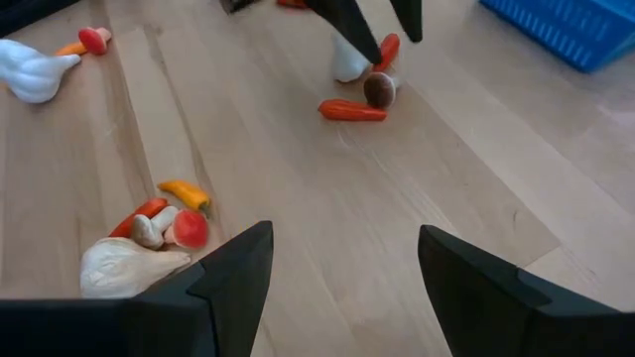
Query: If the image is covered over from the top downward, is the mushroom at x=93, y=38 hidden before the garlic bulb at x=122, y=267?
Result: yes
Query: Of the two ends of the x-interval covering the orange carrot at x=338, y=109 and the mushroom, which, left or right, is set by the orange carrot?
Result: right
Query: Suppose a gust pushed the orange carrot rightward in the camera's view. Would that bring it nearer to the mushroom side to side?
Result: no
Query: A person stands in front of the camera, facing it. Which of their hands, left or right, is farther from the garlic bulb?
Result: left
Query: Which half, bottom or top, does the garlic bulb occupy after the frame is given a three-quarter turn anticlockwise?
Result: top
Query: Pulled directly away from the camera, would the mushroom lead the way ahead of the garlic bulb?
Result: yes
